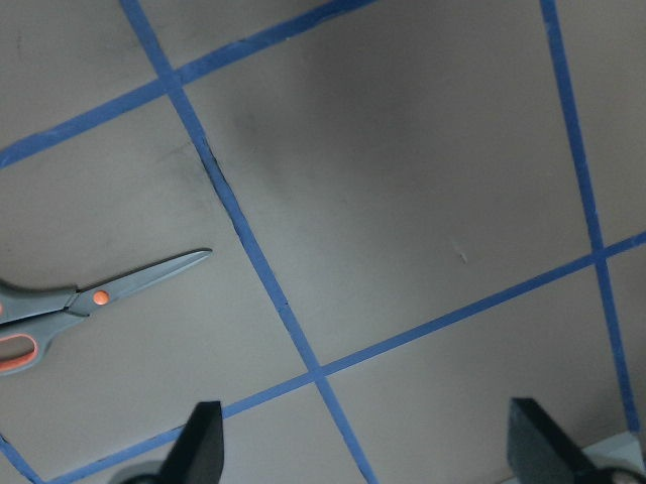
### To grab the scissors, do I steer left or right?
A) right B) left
B

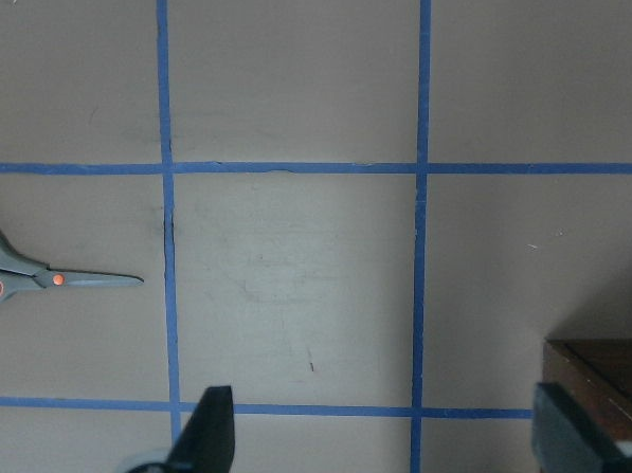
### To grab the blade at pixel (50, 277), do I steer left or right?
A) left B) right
A

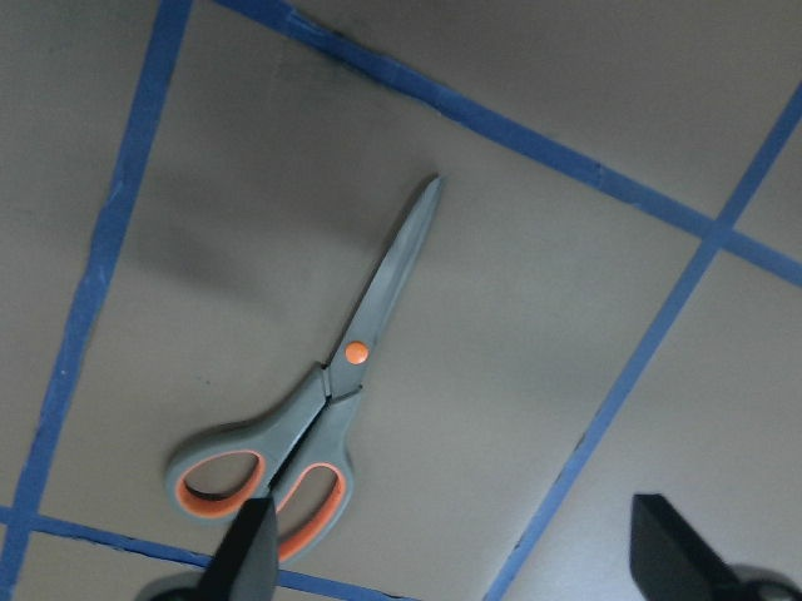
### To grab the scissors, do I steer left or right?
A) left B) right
A

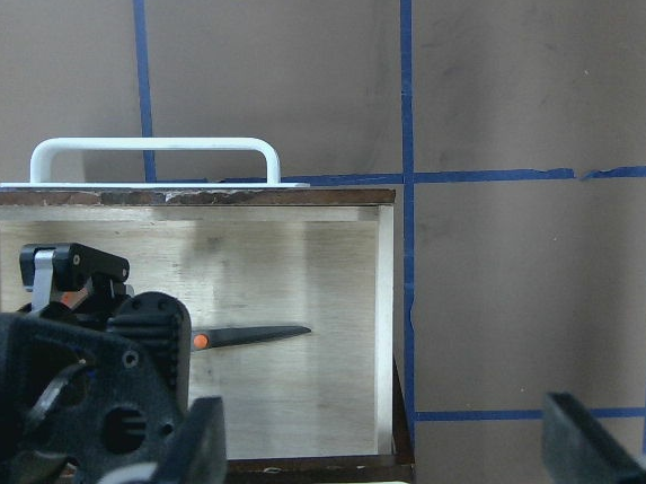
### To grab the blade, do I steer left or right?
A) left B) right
A

